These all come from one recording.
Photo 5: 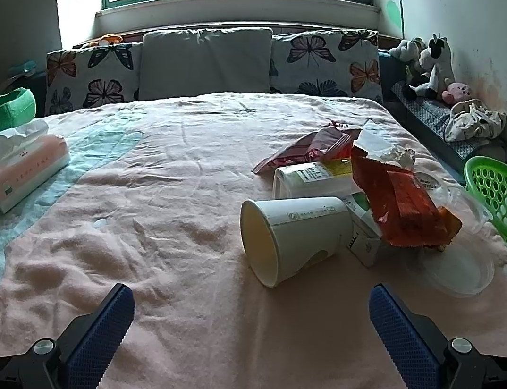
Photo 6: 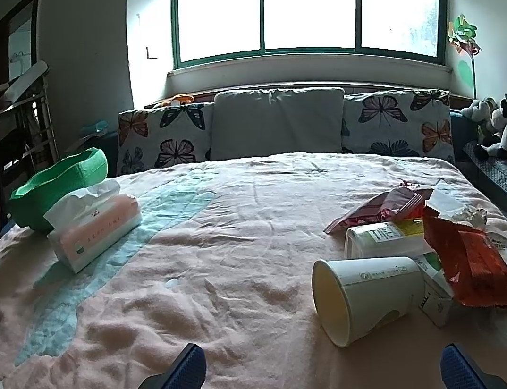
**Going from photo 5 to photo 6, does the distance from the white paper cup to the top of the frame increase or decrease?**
Increase.

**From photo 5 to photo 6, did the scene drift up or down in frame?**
Down.

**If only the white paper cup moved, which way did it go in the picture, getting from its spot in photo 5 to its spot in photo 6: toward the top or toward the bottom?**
Toward the bottom.

